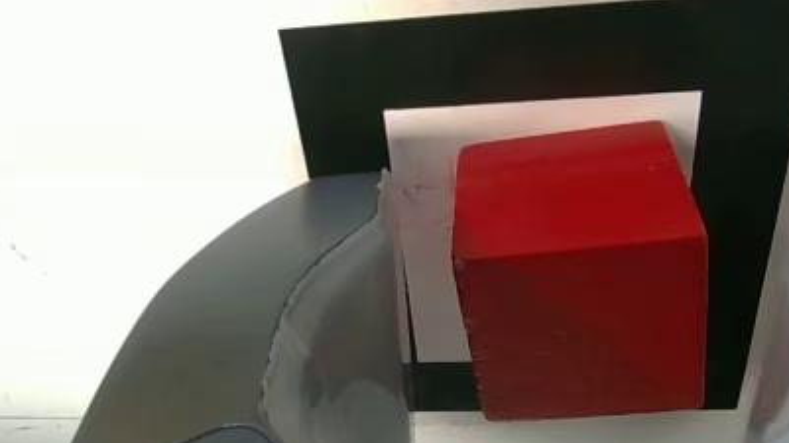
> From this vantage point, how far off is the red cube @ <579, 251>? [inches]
~4.9 in
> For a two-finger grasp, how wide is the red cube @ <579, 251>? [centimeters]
~4.0 cm
